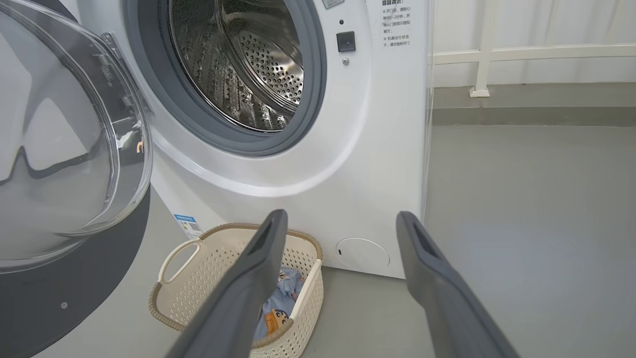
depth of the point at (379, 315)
20.1 inches or so.
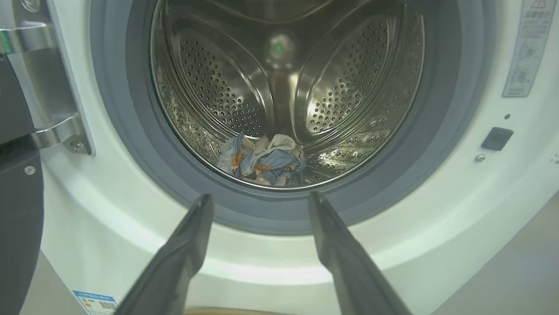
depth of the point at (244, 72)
19.2 inches or so.
